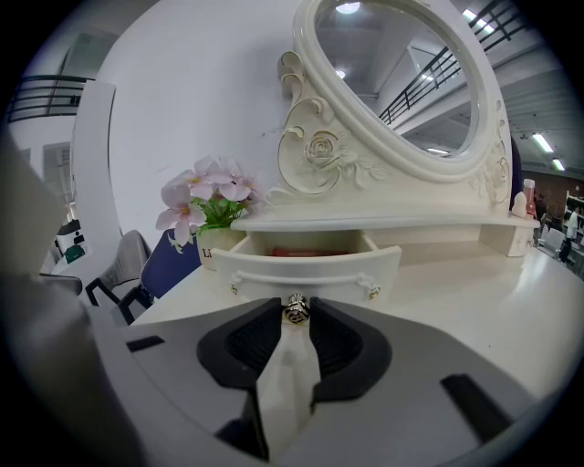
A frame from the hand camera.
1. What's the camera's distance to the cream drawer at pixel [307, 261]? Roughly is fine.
0.11 metres.
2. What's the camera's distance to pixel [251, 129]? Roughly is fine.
0.27 metres.
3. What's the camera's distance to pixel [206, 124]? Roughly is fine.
0.28 metres.
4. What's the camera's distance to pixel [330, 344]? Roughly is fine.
0.08 metres.
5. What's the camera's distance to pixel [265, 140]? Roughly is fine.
0.27 metres.
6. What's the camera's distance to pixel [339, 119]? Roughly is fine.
0.20 metres.
